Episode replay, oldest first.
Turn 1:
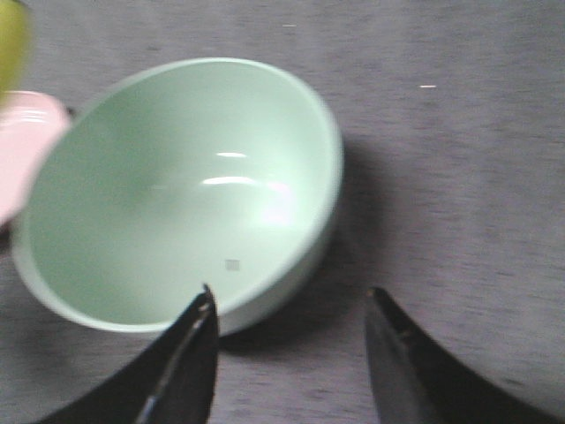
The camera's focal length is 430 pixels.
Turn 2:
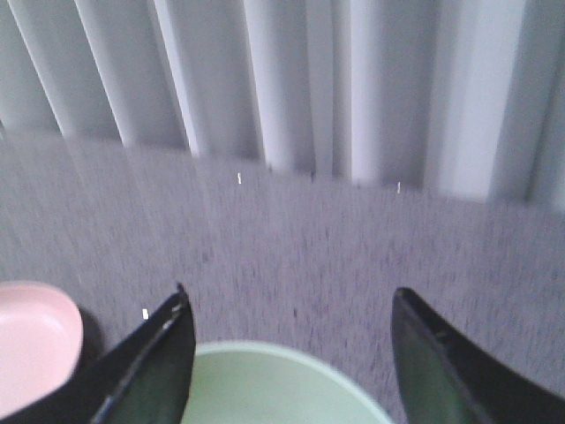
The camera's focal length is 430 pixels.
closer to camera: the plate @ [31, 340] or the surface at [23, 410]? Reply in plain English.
The surface at [23, 410] sits closer.

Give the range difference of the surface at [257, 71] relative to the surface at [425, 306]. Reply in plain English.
The surface at [257, 71] is 46.4 cm farther back.

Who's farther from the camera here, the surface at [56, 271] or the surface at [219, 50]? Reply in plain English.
That's the surface at [219, 50].

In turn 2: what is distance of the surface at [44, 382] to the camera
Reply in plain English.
34.7 cm.

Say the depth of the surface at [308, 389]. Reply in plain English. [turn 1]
Close to 25.6 cm.

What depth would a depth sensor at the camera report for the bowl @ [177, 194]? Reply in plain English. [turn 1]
Maybe 34.2 cm.

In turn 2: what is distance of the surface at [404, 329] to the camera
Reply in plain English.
Roughly 9.6 cm from the viewpoint.

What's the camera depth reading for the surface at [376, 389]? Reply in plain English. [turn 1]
Close to 9.9 cm.

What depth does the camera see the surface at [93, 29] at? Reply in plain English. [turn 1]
Depth: 56.5 cm.

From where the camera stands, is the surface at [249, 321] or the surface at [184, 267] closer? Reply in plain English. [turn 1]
The surface at [249, 321], I think.

